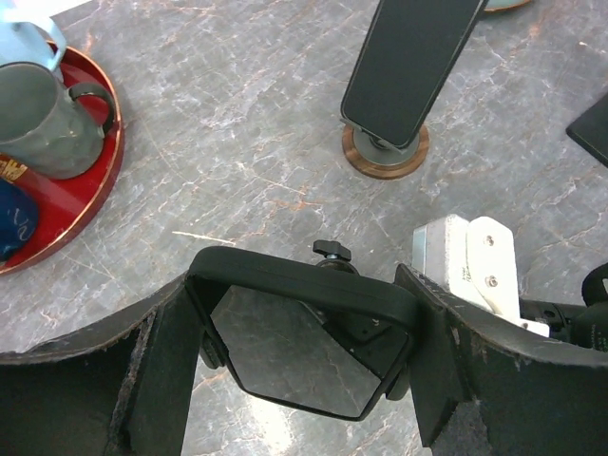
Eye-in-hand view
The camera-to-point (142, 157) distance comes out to 42 cm.
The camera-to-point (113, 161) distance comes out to 39 cm.
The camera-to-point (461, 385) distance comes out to 9 cm.
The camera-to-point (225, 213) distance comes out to 39 cm.
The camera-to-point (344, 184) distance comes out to 40 cm.
